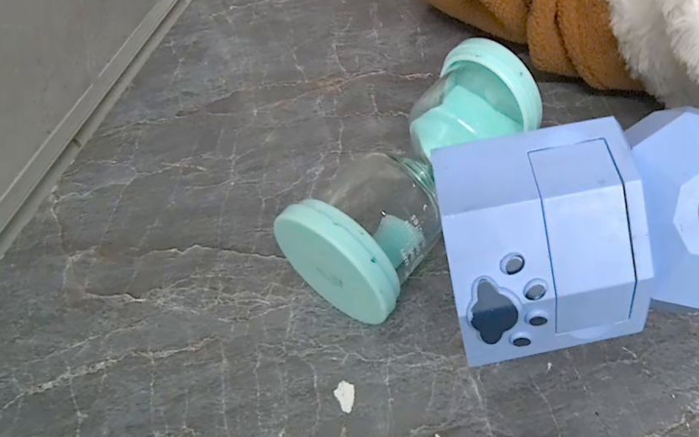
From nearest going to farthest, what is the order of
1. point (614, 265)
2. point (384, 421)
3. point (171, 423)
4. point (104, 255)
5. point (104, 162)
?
point (614, 265), point (384, 421), point (171, 423), point (104, 255), point (104, 162)

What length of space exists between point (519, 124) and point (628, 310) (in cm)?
8.8

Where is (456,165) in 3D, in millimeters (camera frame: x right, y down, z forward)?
(29, -13, 150)

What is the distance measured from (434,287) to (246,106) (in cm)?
14.1

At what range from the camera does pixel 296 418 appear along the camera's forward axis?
18.0 centimetres

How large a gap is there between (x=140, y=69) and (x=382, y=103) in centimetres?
13.2

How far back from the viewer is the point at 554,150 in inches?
5.65

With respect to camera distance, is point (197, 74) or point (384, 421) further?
point (197, 74)

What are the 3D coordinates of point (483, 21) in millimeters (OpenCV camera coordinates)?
(62, -83, 258)

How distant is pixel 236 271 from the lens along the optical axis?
226 millimetres

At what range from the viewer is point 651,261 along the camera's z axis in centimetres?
13.6

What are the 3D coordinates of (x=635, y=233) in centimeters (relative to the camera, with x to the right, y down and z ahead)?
(7.2, 0.3, 13.1)

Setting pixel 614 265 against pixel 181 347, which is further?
pixel 181 347

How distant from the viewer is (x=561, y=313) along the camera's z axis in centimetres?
13.8

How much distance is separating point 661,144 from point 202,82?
0.234 meters

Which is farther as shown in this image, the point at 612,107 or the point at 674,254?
the point at 612,107

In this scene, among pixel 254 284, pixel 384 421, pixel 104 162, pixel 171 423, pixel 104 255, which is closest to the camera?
pixel 384 421

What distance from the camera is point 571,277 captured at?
13.3cm

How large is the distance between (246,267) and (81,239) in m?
0.072

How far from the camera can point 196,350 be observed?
8.17 inches

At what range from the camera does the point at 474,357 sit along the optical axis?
0.495ft

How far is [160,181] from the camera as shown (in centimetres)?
27.1

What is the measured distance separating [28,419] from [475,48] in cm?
18.6
